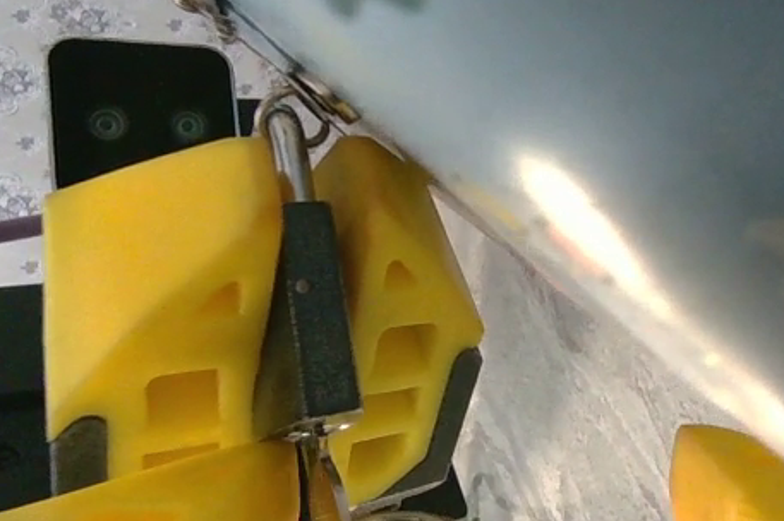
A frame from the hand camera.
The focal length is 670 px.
Input: Shift the hand to face the padlock at [307, 396]: how much over and up or down in centimetres? Leave out the unit. Positive means right and down.
Output: -2.1, -1.8
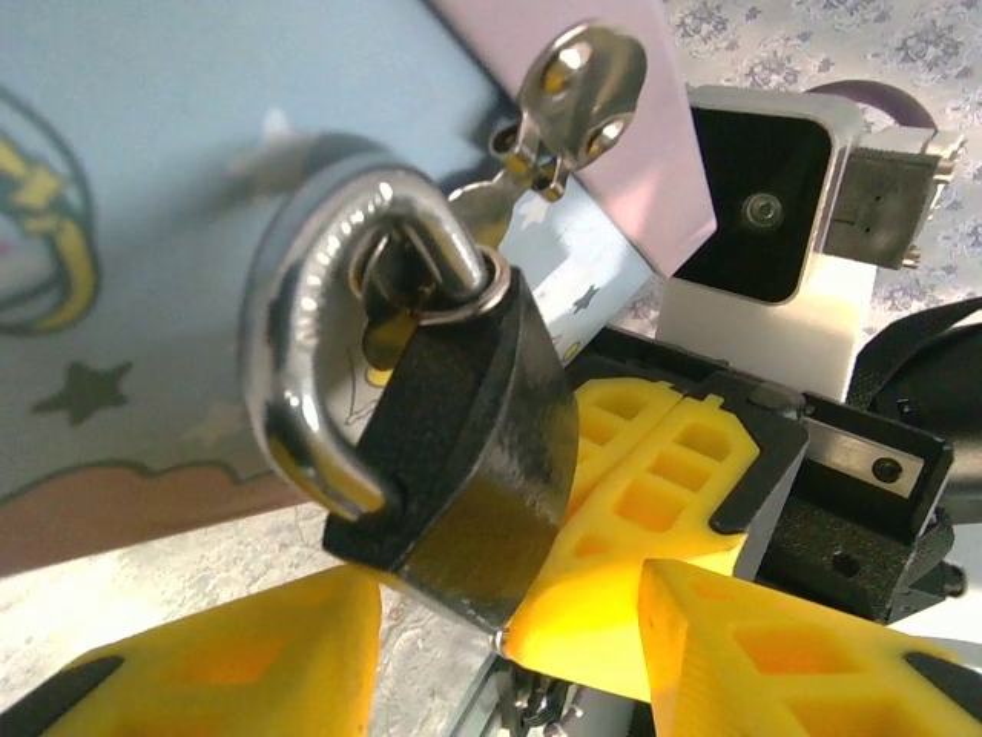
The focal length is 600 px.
Input: Shift the hand to face the padlock at [448, 498]: how much over and up or down in centimetres? Leave out the unit. Count right and down as positive.
Output: -0.6, -3.2
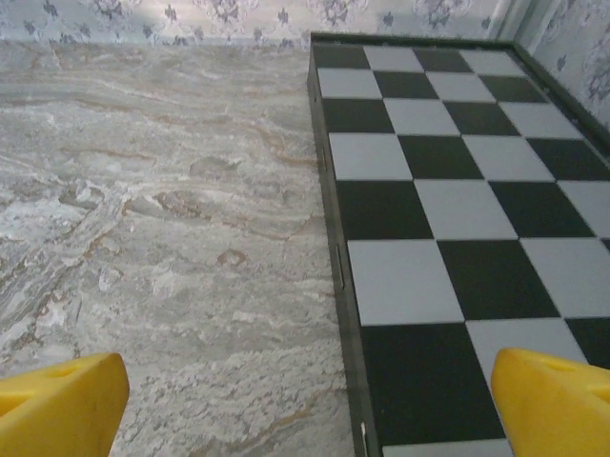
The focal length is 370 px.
Input: Shift the hand to face the chessboard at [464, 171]: how much over and up or down in centimetres? Leave out the unit. Count right and down as positive.
Output: +8.4, -1.5
